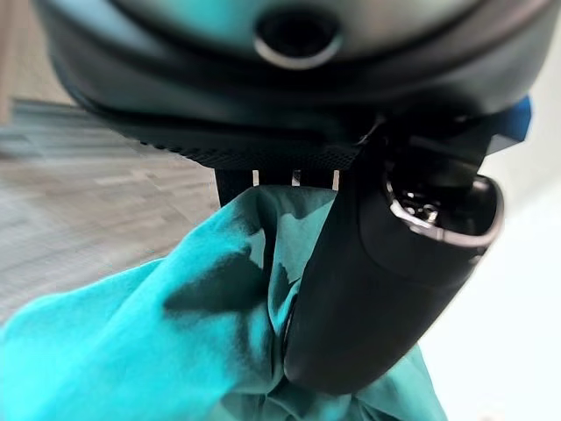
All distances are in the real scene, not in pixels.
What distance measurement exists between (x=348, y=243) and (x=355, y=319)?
23mm

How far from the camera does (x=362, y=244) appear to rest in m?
0.064

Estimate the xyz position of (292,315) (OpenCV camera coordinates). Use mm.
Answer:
(0, 29, 82)

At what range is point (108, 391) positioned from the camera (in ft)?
0.275

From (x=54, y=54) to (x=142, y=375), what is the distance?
0.086m

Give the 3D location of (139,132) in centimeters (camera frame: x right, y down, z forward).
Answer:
(-3.4, -2.0, 5.9)

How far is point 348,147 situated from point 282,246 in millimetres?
40

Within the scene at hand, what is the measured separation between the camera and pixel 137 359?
8.4cm

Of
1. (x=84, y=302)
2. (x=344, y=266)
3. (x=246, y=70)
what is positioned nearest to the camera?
(x=246, y=70)

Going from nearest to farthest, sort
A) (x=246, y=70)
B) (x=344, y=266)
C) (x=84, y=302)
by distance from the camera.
(x=246, y=70) < (x=344, y=266) < (x=84, y=302)

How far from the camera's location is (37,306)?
9.8 centimetres

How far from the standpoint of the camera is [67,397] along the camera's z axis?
0.084 meters

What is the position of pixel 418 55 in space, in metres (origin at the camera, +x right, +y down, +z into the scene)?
(0.021, -0.028, 0.044)

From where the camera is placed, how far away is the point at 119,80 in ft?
0.159

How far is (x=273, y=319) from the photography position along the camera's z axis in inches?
3.27

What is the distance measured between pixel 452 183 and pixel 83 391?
124mm

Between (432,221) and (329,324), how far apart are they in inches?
1.58

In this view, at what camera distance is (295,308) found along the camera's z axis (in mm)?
80

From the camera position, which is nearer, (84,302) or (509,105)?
(509,105)

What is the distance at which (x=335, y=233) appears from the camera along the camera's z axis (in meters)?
0.072

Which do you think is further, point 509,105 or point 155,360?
point 155,360

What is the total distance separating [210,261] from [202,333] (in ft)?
0.071

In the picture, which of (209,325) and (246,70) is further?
(209,325)
